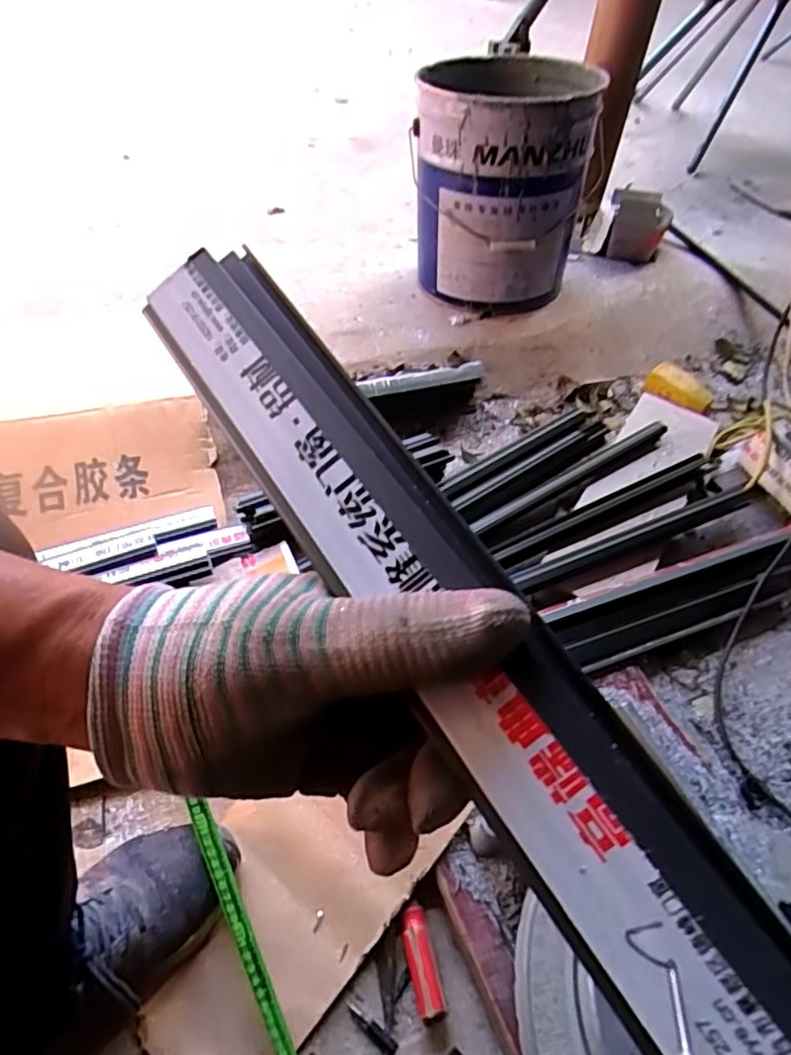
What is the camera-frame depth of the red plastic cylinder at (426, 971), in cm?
56.8
